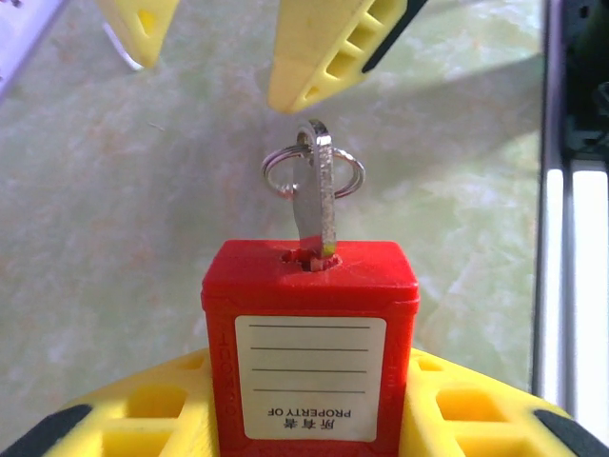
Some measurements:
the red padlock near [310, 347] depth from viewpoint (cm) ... 6.6
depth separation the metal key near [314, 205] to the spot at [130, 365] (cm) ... 26.1
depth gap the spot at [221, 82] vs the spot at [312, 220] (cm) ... 37.8
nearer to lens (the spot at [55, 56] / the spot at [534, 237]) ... spot at [534, 237]
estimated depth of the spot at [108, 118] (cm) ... 47.3
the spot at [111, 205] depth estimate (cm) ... 41.1
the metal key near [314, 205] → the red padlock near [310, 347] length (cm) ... 2.5
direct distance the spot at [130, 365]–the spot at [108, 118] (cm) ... 31.4
